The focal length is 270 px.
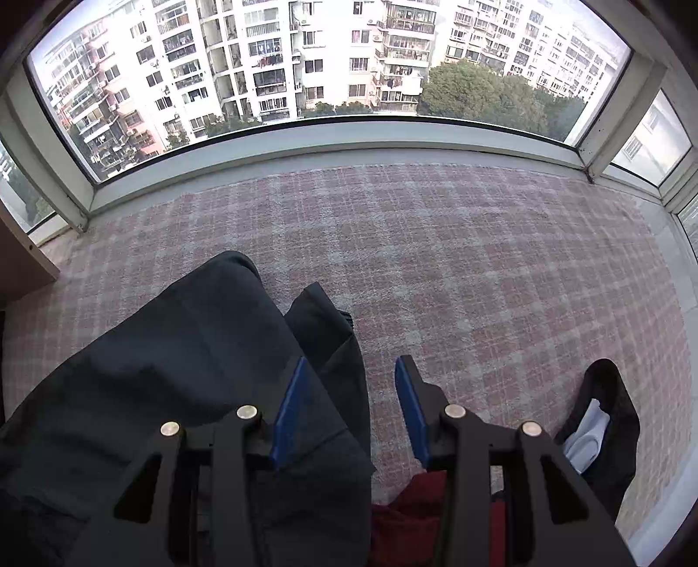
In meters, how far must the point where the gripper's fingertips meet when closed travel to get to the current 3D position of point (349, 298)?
0.067

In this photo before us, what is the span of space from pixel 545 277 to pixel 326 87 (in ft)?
0.949

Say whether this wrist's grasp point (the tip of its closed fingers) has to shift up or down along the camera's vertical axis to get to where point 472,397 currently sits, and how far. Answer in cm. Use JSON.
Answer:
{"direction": "down", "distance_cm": 3.7}

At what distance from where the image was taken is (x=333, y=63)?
198mm

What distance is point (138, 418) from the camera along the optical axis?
131mm

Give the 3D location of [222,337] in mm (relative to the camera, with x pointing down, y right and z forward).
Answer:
(31, -84, 159)

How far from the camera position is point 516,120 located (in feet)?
0.910

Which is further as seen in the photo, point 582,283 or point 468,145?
point 468,145

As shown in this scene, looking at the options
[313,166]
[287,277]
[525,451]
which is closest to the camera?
[525,451]

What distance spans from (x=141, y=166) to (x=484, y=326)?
0.398 metres

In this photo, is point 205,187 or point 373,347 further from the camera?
point 205,187

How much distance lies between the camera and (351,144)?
0.803 ft

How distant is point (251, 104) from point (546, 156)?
1.297 feet

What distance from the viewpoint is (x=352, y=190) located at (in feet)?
0.751

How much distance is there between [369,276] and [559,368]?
180 mm

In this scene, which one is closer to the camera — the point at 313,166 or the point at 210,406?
the point at 210,406

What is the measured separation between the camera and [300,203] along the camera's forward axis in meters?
0.221

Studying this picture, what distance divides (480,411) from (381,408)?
71 millimetres

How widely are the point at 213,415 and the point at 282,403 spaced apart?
0.091 m

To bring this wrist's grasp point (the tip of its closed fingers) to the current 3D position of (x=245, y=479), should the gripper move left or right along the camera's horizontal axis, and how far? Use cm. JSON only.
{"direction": "left", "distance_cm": 2.7}

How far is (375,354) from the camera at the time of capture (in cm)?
17.3

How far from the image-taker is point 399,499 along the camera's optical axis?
0.132 meters

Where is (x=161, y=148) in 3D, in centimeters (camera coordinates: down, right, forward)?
(-16.6, -22.2, 22.3)

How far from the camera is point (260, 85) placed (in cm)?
20.3

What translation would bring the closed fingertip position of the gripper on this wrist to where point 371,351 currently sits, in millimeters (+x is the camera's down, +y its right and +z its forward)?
(4, 13, 44)

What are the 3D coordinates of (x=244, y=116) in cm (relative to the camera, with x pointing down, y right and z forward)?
(-18.9, -11.5, 23.0)

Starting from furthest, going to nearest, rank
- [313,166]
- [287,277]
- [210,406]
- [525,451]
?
[313,166] > [287,277] > [210,406] > [525,451]
